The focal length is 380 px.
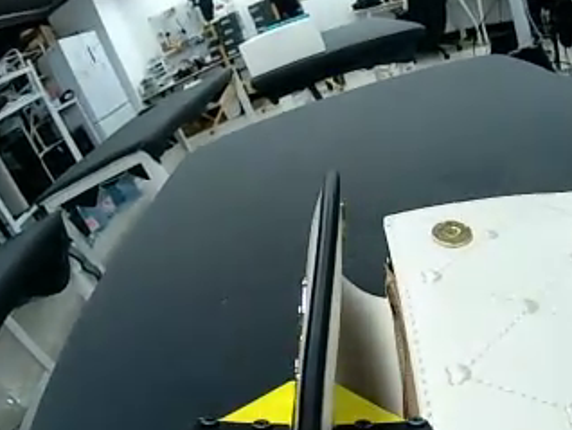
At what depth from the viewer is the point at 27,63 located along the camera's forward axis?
10.967ft

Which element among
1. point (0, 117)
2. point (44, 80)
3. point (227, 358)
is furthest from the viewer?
point (44, 80)

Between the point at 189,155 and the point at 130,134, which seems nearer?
the point at 189,155

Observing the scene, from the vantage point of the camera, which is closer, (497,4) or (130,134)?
(130,134)

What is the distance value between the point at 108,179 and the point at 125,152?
0.151 m

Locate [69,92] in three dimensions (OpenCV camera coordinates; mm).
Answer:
(-2599, -1513, 3878)

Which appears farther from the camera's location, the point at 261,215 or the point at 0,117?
the point at 0,117

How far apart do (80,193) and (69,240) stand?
0.529 metres

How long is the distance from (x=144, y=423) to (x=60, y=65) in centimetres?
494.7

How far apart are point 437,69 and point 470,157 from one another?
40.5cm

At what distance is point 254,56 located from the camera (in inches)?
57.97

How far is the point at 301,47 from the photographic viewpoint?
4.787 feet

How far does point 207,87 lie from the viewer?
2.131 metres

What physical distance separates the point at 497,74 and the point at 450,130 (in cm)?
23.3

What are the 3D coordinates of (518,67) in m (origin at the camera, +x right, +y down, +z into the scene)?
(0.399, -0.270, 0.541)

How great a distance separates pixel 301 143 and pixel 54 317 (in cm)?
253.3

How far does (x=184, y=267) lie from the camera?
387mm

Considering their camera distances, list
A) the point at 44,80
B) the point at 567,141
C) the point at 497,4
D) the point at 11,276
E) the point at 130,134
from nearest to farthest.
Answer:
the point at 567,141 → the point at 11,276 → the point at 130,134 → the point at 44,80 → the point at 497,4

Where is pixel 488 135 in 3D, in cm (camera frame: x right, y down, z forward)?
(22.1, -9.2, 37.3)

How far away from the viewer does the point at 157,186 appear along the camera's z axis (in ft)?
4.722

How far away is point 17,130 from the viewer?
3.143 metres

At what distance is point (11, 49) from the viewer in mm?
3281

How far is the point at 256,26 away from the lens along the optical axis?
15.832 ft
